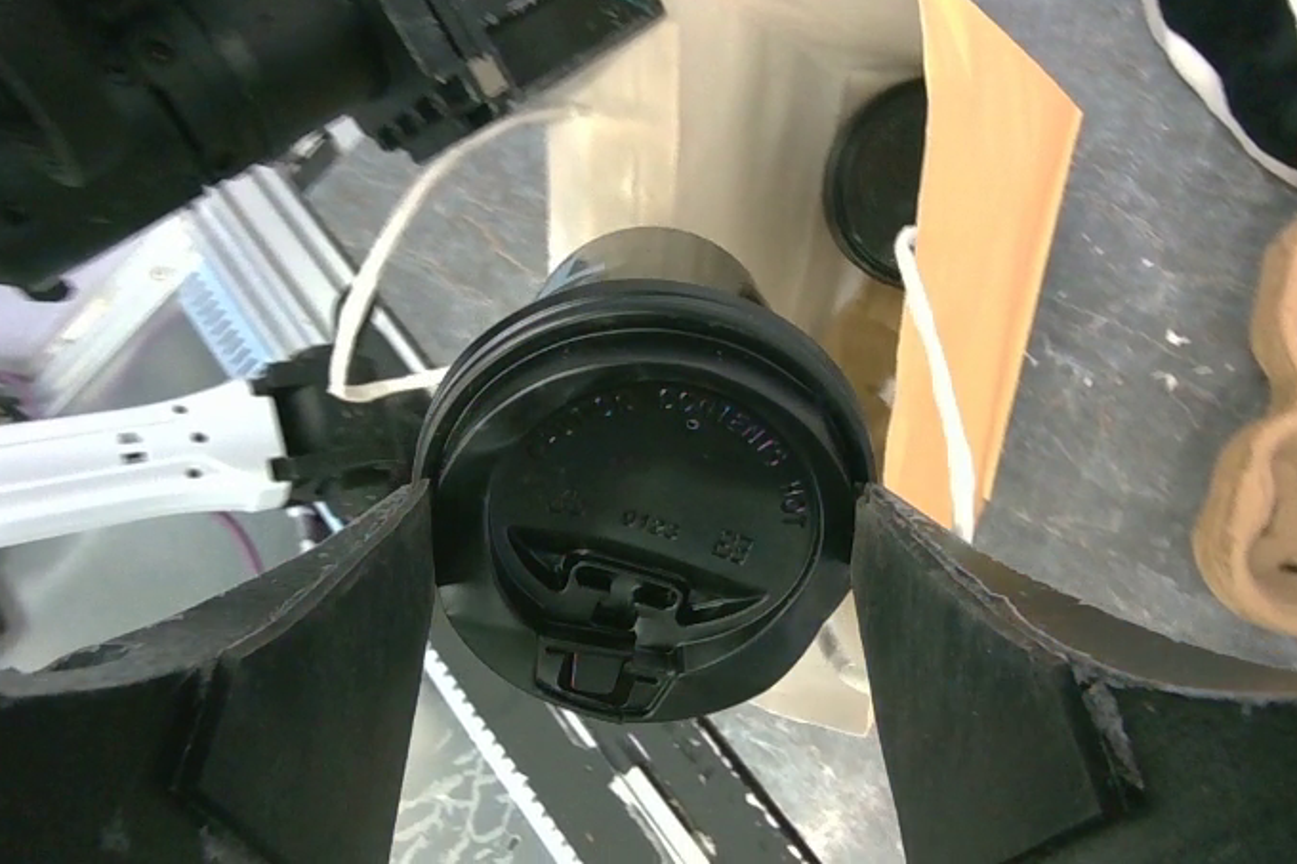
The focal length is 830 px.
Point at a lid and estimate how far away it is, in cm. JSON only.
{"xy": [643, 454], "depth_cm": 14.0}
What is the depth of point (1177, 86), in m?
0.478
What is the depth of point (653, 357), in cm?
13.3
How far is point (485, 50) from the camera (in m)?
0.228
